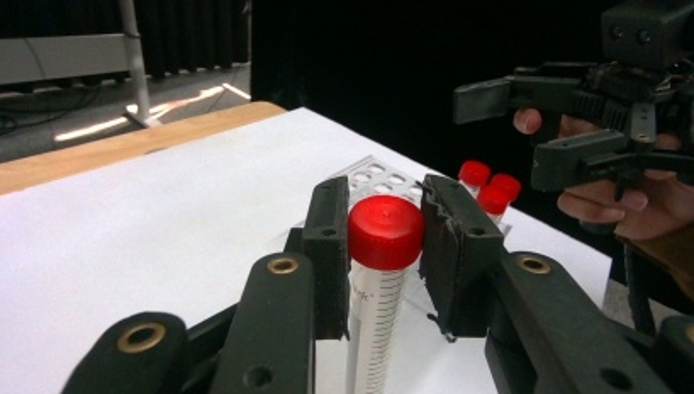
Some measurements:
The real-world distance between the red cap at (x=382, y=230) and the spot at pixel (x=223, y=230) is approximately 12 inches.
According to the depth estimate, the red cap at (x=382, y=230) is 3 inches from the camera.
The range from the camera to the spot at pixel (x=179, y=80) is 86 inches.
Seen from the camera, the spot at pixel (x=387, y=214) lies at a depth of 4 inches.
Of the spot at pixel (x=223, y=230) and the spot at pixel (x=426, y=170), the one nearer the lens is the spot at pixel (x=223, y=230).
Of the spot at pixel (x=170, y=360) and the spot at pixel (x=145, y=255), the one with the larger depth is the spot at pixel (x=145, y=255).
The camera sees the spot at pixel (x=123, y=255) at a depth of 13 inches.
